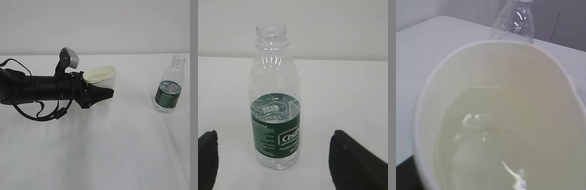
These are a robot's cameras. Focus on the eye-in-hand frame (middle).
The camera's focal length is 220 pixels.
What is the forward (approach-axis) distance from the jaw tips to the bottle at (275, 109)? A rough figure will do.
5 in
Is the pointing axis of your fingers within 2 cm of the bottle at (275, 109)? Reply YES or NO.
NO
